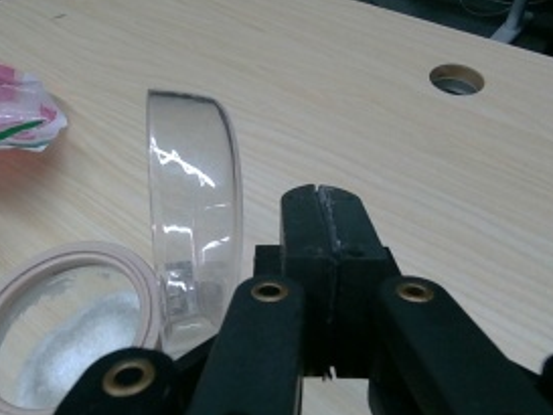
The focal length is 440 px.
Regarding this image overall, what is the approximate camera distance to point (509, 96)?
1.264 feet

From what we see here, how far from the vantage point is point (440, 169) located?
336 millimetres

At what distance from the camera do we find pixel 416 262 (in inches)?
11.27

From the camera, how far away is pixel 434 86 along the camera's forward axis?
1.363 feet

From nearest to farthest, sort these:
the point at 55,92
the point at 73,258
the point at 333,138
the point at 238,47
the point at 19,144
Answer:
the point at 73,258
the point at 19,144
the point at 333,138
the point at 55,92
the point at 238,47

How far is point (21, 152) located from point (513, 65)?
1.487 ft

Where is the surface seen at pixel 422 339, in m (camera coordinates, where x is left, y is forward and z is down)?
(-0.020, 0.062, 0.018)

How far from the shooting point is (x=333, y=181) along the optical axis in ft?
1.095

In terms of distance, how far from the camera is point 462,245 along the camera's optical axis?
0.960ft

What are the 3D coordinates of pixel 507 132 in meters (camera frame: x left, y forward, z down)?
(-0.190, 0.358, -0.062)

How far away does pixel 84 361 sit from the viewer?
19.4 cm

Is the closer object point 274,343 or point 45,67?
point 274,343

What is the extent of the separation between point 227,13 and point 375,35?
6.78 inches

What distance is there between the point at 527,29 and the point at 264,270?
1.785m

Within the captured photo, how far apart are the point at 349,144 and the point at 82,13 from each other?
383 millimetres

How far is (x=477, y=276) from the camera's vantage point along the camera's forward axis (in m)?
0.278

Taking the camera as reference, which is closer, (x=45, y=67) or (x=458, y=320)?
(x=458, y=320)

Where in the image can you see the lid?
[197, 203]
